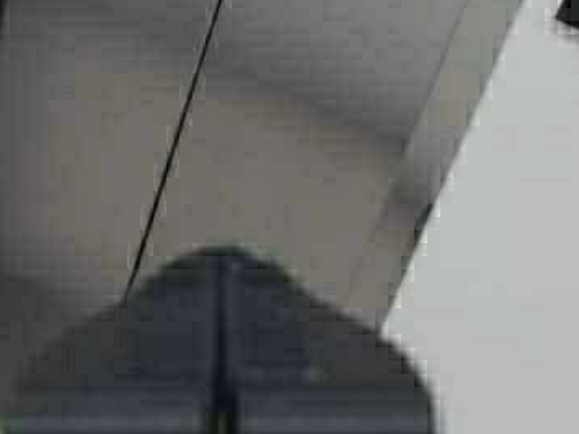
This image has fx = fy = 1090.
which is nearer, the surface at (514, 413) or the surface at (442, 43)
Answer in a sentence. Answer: The surface at (514, 413) is nearer the lens.
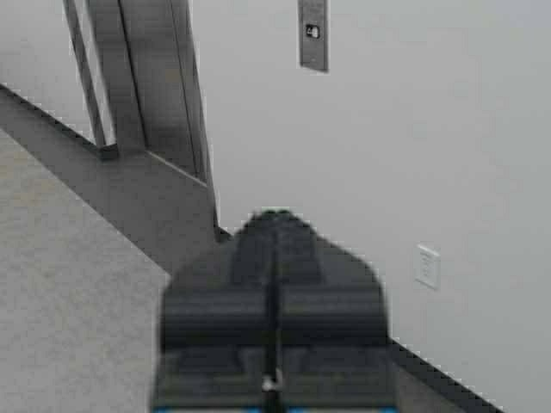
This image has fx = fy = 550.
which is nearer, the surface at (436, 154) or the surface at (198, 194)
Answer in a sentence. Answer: The surface at (436, 154) is nearer the lens.
